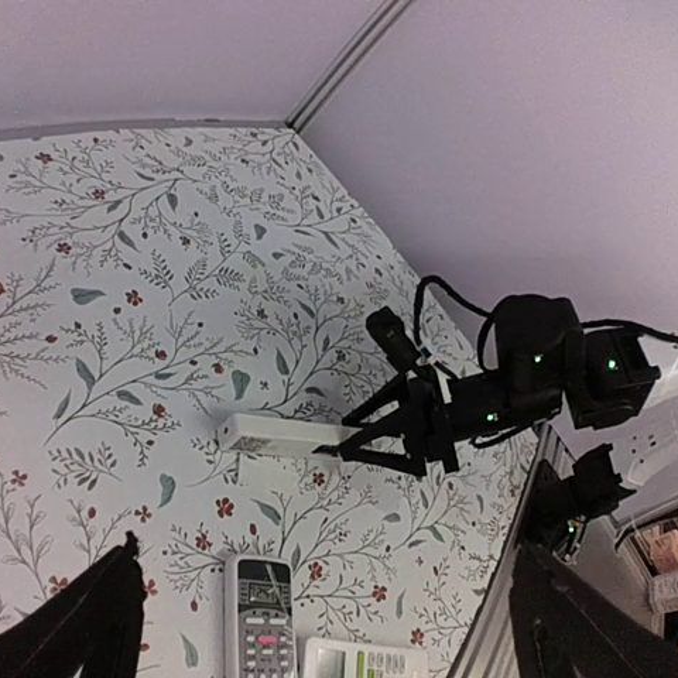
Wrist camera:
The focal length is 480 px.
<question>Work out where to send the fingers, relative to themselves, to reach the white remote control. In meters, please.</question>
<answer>I'd say 0.047 m left, 0.237 m down and 0.106 m forward.</answer>
